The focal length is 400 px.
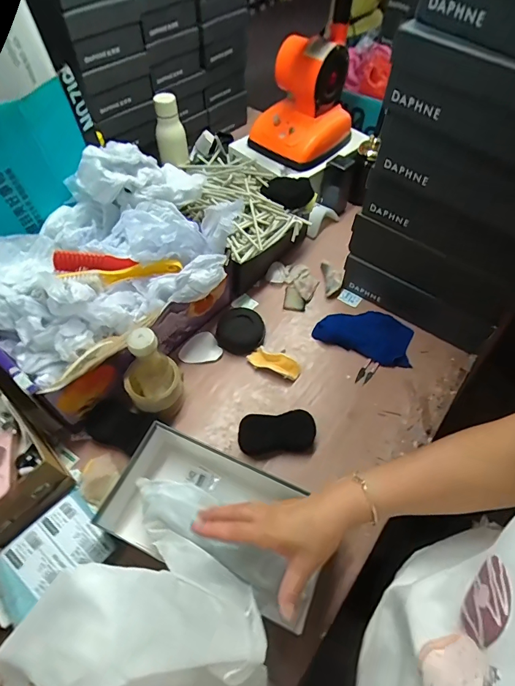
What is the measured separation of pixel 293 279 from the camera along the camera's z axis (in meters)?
0.852

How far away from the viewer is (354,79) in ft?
3.408

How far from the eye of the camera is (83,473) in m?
0.613

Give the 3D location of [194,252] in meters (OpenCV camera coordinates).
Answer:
(-0.107, -0.154, 0.676)

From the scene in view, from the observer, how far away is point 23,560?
51.1cm

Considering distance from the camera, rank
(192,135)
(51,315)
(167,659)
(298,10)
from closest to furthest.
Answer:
(167,659), (51,315), (298,10), (192,135)

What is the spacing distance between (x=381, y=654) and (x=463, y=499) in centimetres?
16.0

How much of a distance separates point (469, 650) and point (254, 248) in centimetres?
67.9

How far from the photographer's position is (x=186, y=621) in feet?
1.035

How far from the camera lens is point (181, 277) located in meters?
0.631

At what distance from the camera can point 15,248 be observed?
2.156ft

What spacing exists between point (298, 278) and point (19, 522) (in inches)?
25.54

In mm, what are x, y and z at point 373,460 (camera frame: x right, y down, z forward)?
(193, 195, 657)

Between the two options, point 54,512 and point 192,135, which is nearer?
point 54,512

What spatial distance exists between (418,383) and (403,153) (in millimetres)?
396

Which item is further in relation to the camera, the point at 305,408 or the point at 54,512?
the point at 305,408

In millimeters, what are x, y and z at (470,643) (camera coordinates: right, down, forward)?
(136, 193, 254)

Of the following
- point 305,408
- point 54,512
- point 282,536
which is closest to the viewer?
point 282,536

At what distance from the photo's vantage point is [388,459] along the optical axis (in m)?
0.659

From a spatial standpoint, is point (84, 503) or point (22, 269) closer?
point (84, 503)

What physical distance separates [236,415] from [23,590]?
0.371 metres

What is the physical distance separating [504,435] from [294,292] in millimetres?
523

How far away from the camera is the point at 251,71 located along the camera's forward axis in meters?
1.032
